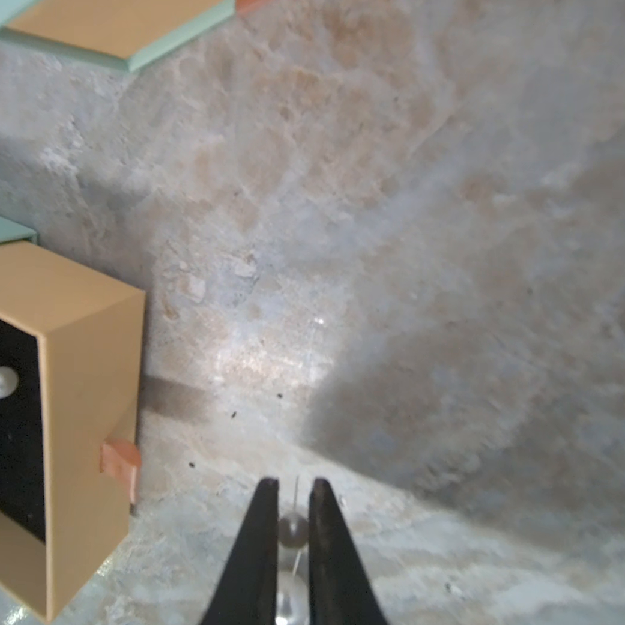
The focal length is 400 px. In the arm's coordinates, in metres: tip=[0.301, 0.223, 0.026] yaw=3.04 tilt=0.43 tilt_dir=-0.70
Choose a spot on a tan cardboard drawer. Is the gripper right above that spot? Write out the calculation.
Tan cardboard drawer: pixel (13, 307)
Going straight down, the gripper lands at: (319, 465)
Gap right in the image ≈ -0.062 m
Gap up in the image ≈ 0.043 m
Image right, in the arm's axes = (cos(yaw), sin(yaw)) = (cos(3.04), sin(3.04)) = (-0.995, 0.101)
Image up, in the arm's axes = (-sin(yaw), cos(yaw)) = (-0.101, -0.995)
Move = gap right * image right + gap up * image up = -0.062 * (-0.995, 0.101) + 0.043 * (-0.101, -0.995) = (0.057, -0.049) m
Goal = tip + move = (0.301, 0.223) + (0.057, -0.049) = (0.358, 0.174) m
Distance to move = sqrt(0.057^2 + (-0.049)^2) = 0.075 m
Lined up (within 0.02 m)? 0.075 >= 0.02, so no
